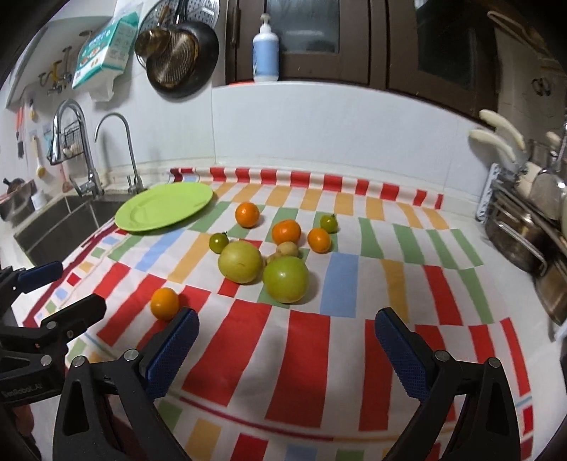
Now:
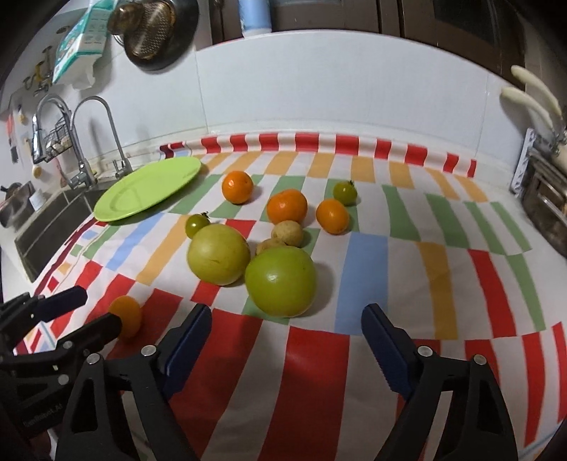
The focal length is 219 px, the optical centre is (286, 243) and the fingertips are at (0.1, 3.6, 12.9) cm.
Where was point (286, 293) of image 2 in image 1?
[290, 285]
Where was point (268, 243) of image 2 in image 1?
[275, 255]
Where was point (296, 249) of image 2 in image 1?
[296, 258]
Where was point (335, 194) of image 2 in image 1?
[321, 224]
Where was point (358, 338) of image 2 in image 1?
[336, 318]
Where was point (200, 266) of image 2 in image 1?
[230, 267]
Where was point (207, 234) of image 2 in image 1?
[235, 246]
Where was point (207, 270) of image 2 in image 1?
[235, 270]
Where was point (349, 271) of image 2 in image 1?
[330, 277]
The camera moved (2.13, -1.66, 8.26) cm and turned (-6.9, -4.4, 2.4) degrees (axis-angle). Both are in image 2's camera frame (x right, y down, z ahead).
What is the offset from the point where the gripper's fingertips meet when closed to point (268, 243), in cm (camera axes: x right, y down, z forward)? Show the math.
Match in image 1: (275, 255)
Lens distortion: small
Corrected for the turn = (275, 255) rotated by (6.9, 4.4, -2.4) degrees = (292, 229)
Shift in x = 292 - 268 = 24 px
Pixels from centre = 292 - 286 = 6 px
Depth = (focal length * move right - pixels from centre * move ahead) / shift = (219 * 2.13 - 6 * 8.26) / 24 = (466.47 - 49.56) / 24 = 416.91 / 24 = 17.4 cm
Right of the camera = (x - centre x) * depth / focal length = (268 - 286) * 17.4 / 219 = -1.4 cm
Down from the camera = (y - centre y) * depth / focal length = (243 - 243) * 17.4 / 219 = 0.0 cm
From the fingertips = (right, down, depth) - fingertips = (-1.4, 0.0, 17.4) - (0.1, 3.6, 12.9) = (-1.5, -3.6, 4.5) cm
If I closed now, would that point be between the fingertips? no
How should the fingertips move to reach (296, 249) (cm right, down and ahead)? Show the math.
Match in image 1: (296, 258)
Lens distortion: small
Corrected for the turn = (296, 258) rotated by (6.9, 4.4, -2.4) degrees = (313, 231)
Shift in y = 231 - 249 = -18 px
Pixels from centre = 231 - 243 = -12 px
Depth = (focal length * move down - pixels from centre * move ahead) / shift = (219 * (-1.66) - (-12) * 8.26) / (-18) = (-363.54 - (-99.12)) / (-18) = -264.42 / (-18) = 14.7 cm
Right of the camera = (x - centre x) * depth / focal length = (296 - 286) * 14.7 / 219 = 0.7 cm
Down from the camera = (y - centre y) * depth / focal length = (249 - 243) * 14.7 / 219 = 0.4 cm
From the fingertips = (right, down, depth) - fingertips = (0.7, 0.4, 14.7) - (0.1, 3.6, 12.9) = (0.6, -3.2, 1.8) cm
If I closed now, would that point be between the fingertips? no
